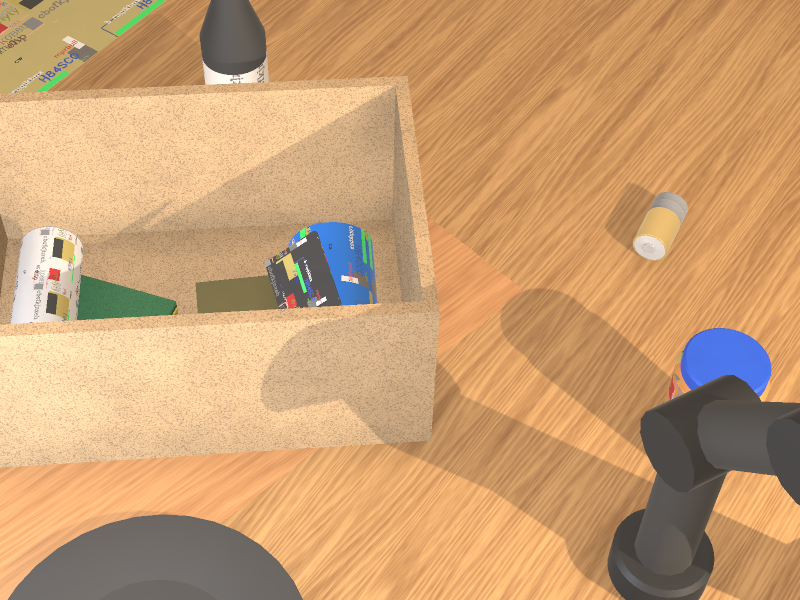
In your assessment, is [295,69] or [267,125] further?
[295,69]

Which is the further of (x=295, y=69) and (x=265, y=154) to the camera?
(x=295, y=69)

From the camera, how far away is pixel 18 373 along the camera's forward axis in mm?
984

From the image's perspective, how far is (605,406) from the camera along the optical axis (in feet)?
3.704

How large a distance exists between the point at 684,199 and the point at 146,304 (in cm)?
52.3

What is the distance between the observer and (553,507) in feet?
3.495

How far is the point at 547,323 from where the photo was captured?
1.185 m

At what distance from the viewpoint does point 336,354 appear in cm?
100.0

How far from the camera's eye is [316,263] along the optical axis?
1.061 meters

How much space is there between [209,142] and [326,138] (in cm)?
10.2

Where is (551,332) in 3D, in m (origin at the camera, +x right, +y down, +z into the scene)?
(0.134, 0.029, 1.179)

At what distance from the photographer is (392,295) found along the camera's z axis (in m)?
1.198

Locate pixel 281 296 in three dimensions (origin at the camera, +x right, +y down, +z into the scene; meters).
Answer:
(-0.095, -0.003, 1.070)

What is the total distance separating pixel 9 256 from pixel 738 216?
2.250 ft

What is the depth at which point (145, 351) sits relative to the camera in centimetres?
97.7

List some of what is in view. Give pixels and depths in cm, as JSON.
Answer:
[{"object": "battery", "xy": [660, 226], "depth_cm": 121.8}]

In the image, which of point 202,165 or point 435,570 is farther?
point 202,165

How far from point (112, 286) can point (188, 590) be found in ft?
0.969
